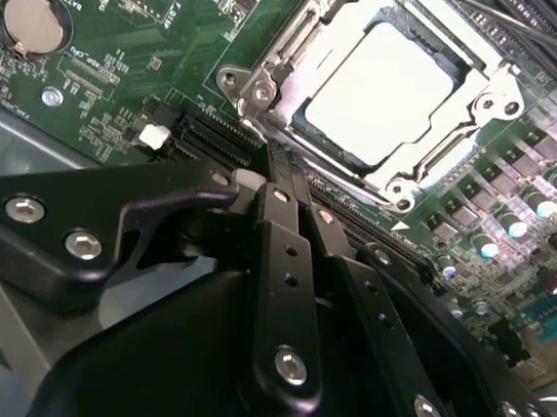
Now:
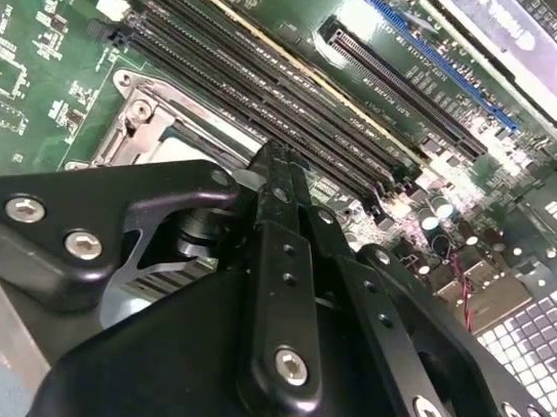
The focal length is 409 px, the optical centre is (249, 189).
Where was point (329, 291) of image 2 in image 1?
on the gripper
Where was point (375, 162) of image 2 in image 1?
out of view
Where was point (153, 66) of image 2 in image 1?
out of view
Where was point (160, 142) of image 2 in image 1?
[365, 34]
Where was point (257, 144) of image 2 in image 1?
[483, 41]
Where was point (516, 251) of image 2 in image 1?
out of view
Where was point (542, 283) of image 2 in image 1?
out of view
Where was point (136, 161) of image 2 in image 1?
[324, 61]
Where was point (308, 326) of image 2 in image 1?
on the gripper
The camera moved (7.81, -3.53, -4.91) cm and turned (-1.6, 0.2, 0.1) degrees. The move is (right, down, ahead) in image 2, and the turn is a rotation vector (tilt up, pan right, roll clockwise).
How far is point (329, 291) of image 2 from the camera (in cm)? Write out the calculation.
Same point in image 1: it moves with the camera, so can't triangulate
Estimated depth ≈ 9.7 cm
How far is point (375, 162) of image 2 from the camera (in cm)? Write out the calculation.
Same point in image 1: out of view, so can't triangulate
Estimated depth ≈ 19.0 cm
